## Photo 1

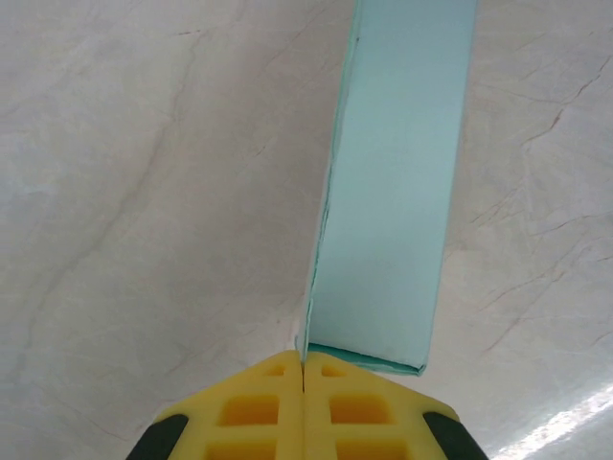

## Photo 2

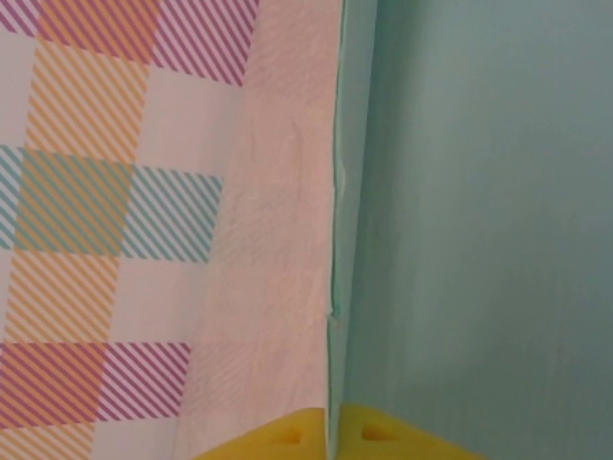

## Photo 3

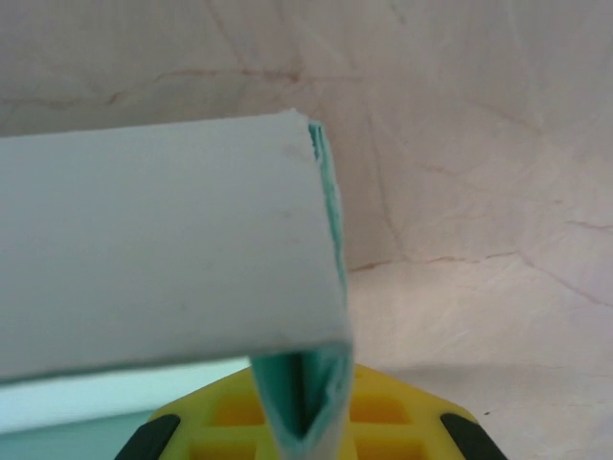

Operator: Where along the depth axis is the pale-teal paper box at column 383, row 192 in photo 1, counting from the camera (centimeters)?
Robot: Around 12.1 cm.
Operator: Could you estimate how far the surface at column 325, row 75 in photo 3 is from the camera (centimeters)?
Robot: That's 7.7 cm.
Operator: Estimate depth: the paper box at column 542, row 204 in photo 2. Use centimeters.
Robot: The depth is 12.3 cm.
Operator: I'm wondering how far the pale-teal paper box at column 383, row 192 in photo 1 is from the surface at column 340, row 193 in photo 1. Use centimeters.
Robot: 1.4 cm or so.
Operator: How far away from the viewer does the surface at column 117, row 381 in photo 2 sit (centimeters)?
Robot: Approximately 53.9 cm.
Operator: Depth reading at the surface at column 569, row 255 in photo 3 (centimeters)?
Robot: It's about 11.4 cm away.
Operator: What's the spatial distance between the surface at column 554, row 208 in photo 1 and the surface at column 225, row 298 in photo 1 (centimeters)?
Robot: They're about 19.8 cm apart.
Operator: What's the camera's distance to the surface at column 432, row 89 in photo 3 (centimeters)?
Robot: The camera is 8.2 cm from the surface at column 432, row 89 in photo 3.
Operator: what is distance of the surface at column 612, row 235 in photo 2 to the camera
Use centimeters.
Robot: 12.8 cm.
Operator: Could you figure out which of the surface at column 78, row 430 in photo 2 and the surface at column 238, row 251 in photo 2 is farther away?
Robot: Probably the surface at column 78, row 430 in photo 2.
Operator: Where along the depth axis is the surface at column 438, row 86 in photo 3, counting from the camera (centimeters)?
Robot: The camera is 8.2 cm from the surface at column 438, row 86 in photo 3.
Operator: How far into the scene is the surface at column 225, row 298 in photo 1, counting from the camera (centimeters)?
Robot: The surface at column 225, row 298 in photo 1 sits about 23.9 cm away.
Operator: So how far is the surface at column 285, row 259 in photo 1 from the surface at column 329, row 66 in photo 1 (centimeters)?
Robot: Approximately 13.0 cm.
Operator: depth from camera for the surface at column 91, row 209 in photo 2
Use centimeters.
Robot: Close to 48.2 cm.
